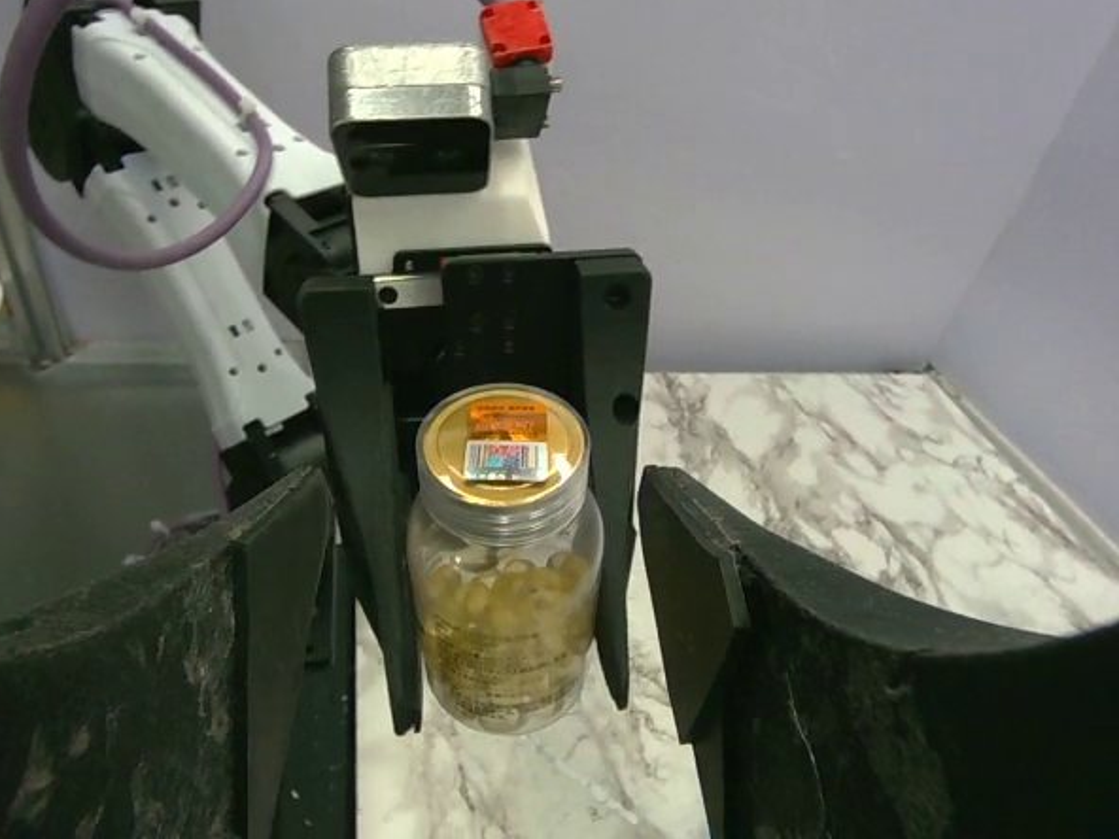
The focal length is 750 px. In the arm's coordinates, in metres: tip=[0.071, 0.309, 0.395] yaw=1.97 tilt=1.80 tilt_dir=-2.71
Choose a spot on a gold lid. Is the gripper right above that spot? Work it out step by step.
Gold lid: at (448, 431)
Where the gripper would land: (473, 537)
Error right in the image ≈ -0.007 m
Error up in the image ≈ 0.022 m
Image right, in the arm's axes = (cos(yaw), sin(yaw)) = (cos(1.97), sin(1.97)) = (-0.389, 0.921)
Image up, in the arm's axes = (-sin(yaw), cos(yaw)) = (-0.921, -0.389)
Move = error right * image right + error up * image up = -0.007 * (-0.389, 0.921) + 0.022 * (-0.921, -0.389) = (-0.018, -0.015) m
Goal = tip + move = (0.071, 0.309) + (-0.018, -0.015) = (0.053, 0.294) m
Distance to move = sqrt((-0.018)^2 + (-0.015)^2) = 0.023 m
Lined up (within 0.02 m)? 0.023 >= 0.02, so no
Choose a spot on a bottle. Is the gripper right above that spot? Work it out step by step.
Bottle: at (503, 547)
Where the gripper would land: (473, 537)
Error right in the image ≈ 0.007 m
Error up in the image ≈ 0.001 m
Image right, in the arm's axes = (cos(yaw), sin(yaw)) = (cos(1.97), sin(1.97)) = (-0.389, 0.921)
Image up, in the arm's axes = (-sin(yaw), cos(yaw)) = (-0.921, -0.389)
Move = error right * image right + error up * image up = 0.007 * (-0.389, 0.921) + 0.001 * (-0.921, -0.389) = (-0.004, 0.006) m
Goal = tip + move = (0.071, 0.309) + (-0.004, 0.006) = (0.067, 0.315) m
Distance to move = sqrt((-0.004)^2 + 0.006^2) = 0.007 m
Lined up (within 0.02 m)? 0.007 < 0.02, so yes
